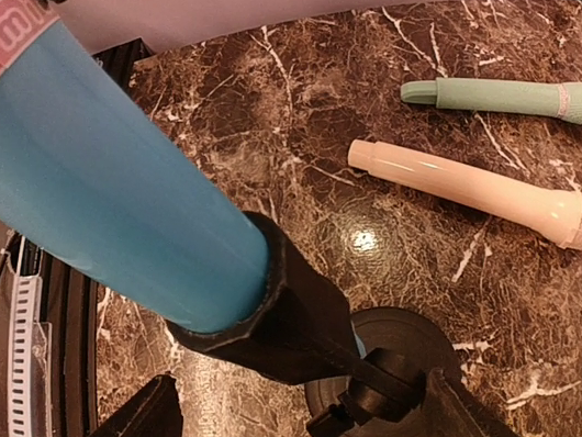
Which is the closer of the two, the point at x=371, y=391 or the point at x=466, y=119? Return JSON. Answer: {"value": "point at x=371, y=391"}
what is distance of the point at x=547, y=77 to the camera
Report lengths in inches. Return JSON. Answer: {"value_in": 13.7}
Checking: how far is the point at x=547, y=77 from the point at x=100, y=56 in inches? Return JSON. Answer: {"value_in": 24.5}
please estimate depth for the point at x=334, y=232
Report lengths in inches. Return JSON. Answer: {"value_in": 12.5}
